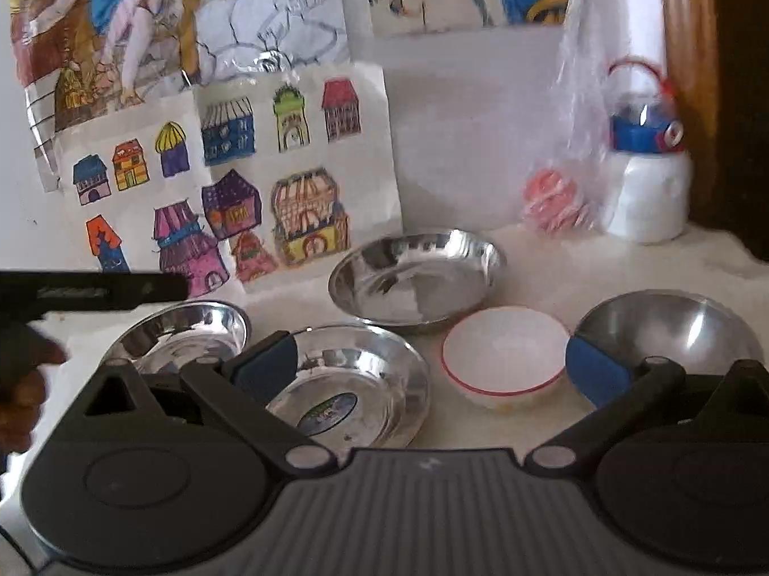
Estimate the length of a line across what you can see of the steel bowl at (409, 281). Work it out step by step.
Real size ≈ 16.5 cm
Edges: (330, 292), (502, 271)
Size in the image = √((502 - 330)² + (292 - 271)²) = 173 px
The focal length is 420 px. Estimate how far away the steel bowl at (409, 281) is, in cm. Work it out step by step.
Depth = focal length · real size / size in the image = 420 · 16.5 / 173 = 40.1 cm
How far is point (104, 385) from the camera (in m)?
0.063
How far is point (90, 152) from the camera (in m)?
0.332
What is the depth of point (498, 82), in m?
0.458
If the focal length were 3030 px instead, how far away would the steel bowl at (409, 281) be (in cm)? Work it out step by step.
Depth = focal length · real size / size in the image = 3030 · 16.5 / 173 = 289.0 cm
